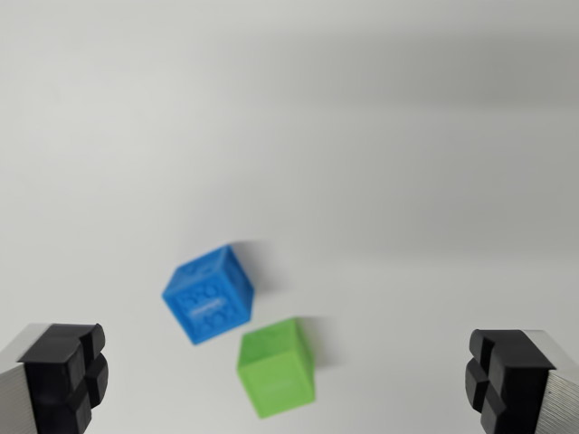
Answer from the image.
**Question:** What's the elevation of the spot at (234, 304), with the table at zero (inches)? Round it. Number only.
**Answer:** 2

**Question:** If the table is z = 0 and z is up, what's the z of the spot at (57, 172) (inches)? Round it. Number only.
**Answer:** 0

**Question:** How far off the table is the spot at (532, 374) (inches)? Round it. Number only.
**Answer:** 12

